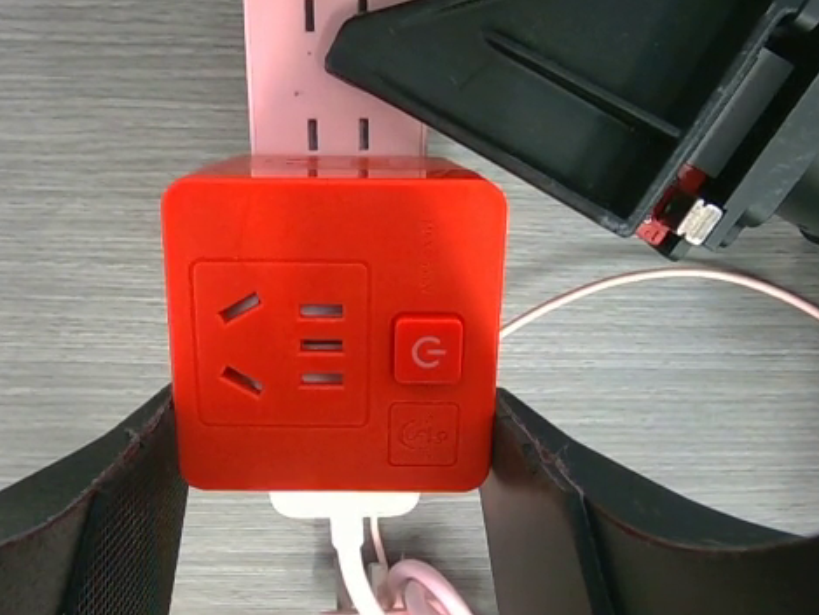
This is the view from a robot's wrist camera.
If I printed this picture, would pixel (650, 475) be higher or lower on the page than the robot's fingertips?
In the picture, pixel (650, 475) appears lower than the robot's fingertips.

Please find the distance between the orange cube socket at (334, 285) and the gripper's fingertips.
It measures 3.8 cm.

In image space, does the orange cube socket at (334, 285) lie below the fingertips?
No.

